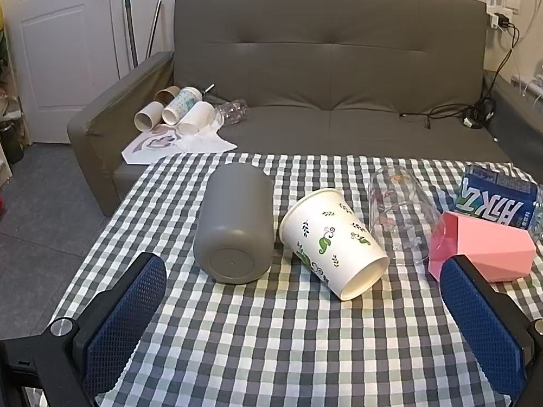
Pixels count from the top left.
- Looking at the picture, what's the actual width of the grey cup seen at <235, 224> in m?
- roughly 0.067 m
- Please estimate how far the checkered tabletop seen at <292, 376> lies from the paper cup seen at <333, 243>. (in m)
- Around 0.110 m.
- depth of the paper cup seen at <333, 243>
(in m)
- Maybe 0.260 m.
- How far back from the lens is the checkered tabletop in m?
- It's 0.209 m away.
